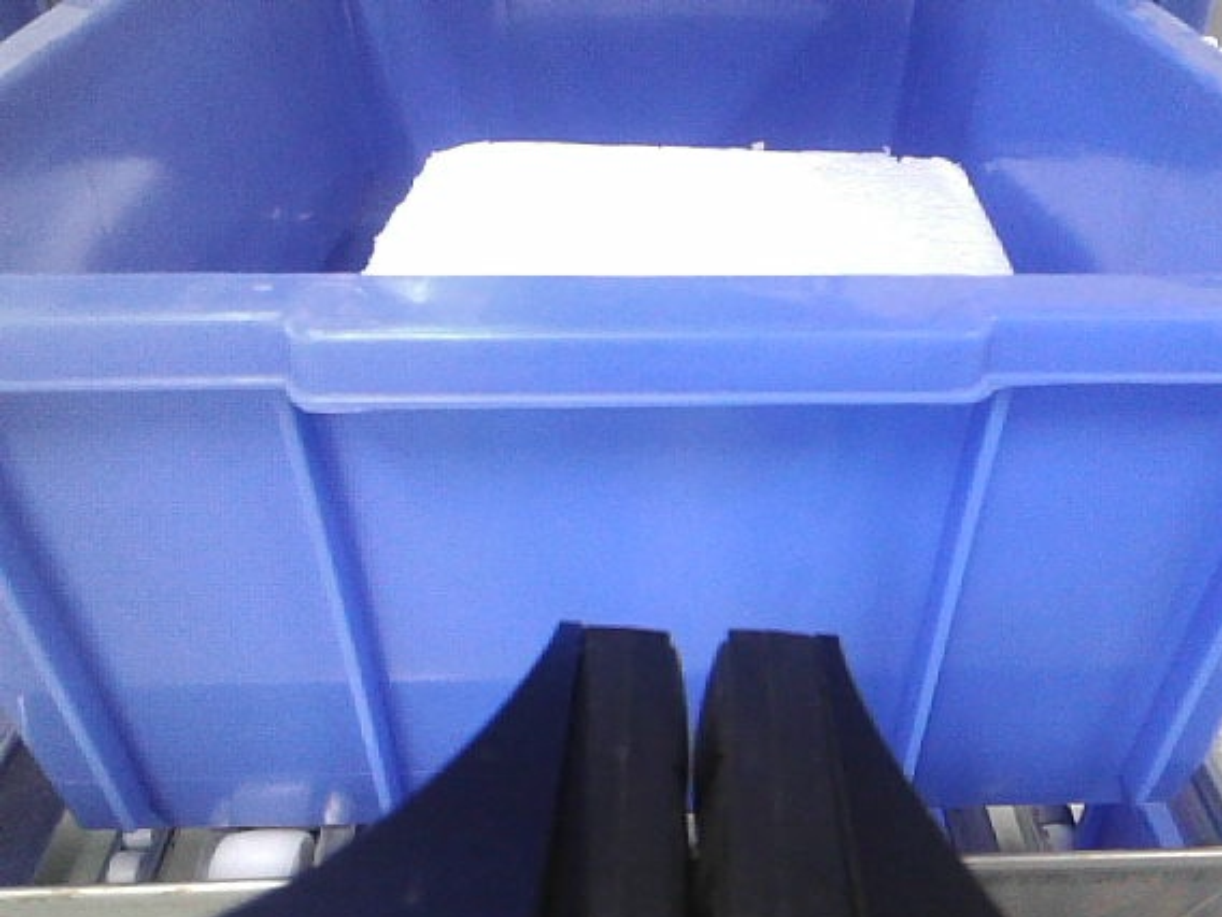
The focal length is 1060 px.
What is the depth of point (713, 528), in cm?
23.0
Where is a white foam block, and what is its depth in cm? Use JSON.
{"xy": [689, 212], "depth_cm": 44.5}
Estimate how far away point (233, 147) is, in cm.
42.5
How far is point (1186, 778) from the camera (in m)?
0.300
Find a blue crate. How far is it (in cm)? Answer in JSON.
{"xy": [644, 474], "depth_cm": 21.8}
